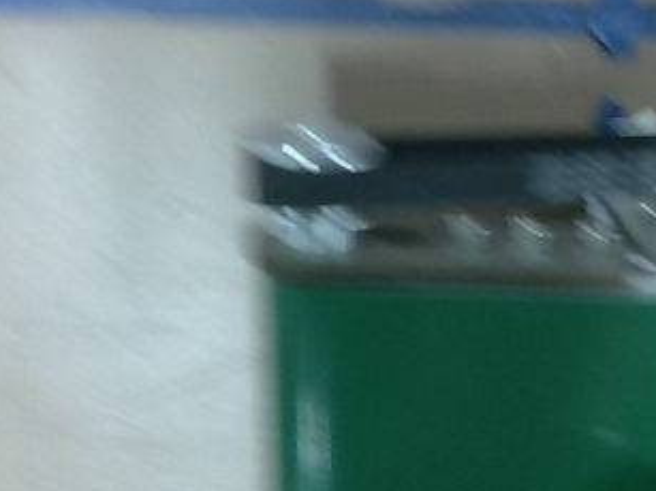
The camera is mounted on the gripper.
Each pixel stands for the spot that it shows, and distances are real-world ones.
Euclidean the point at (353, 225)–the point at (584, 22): 0.096 m
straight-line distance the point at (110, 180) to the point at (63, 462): 0.092 m
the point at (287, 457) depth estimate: 0.226 m
